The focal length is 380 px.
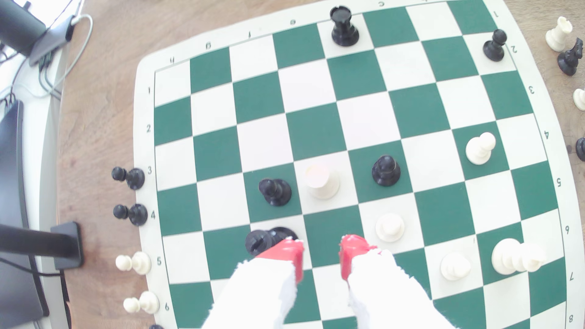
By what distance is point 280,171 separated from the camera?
257 mm

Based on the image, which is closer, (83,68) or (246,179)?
(246,179)

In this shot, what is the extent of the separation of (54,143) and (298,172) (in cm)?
31.2

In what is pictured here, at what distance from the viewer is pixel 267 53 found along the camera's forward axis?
0.281 meters

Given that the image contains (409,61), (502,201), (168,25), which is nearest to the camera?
(502,201)

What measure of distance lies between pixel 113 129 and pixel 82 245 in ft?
0.366

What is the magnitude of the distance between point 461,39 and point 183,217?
0.829 feet

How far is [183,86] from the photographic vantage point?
0.950 feet

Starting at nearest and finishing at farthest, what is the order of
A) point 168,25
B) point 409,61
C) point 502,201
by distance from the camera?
point 502,201 < point 409,61 < point 168,25

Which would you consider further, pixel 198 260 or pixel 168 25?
pixel 168 25

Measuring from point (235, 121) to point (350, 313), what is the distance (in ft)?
0.523

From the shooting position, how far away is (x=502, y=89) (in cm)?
24.0

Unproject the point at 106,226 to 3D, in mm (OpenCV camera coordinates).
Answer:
(-172, 47, 277)

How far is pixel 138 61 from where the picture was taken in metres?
0.309

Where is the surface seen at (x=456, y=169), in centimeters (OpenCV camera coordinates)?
(10.0, -0.2, 23.5)

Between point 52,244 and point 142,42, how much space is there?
8.37 inches

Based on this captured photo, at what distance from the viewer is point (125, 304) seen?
0.748 feet

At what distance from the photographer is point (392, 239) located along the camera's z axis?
23.0cm

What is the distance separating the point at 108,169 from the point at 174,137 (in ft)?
0.245

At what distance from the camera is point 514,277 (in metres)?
0.212

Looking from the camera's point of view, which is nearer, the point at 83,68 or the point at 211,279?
the point at 211,279

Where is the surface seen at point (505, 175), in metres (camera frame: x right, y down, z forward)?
(0.137, 0.002, 0.227)

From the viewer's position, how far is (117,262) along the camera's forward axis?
0.772 ft
